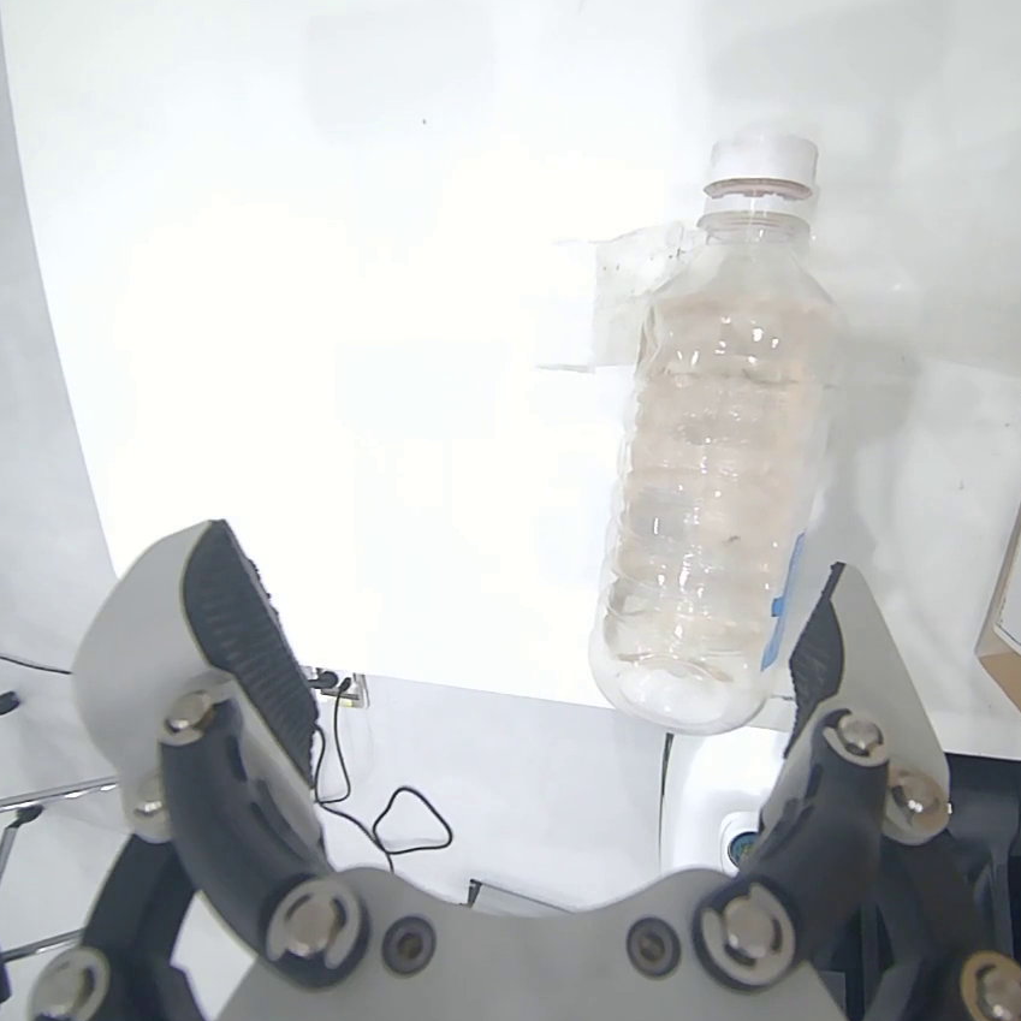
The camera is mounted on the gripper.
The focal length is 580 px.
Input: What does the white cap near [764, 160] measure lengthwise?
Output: approx. 1.1 inches
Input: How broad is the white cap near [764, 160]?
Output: approx. 0.8 inches
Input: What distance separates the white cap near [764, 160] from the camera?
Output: approx. 5.8 inches
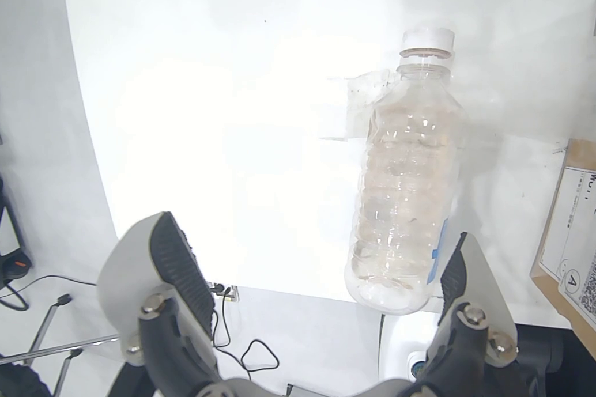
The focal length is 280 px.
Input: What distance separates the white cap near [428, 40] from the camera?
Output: approx. 5.7 inches
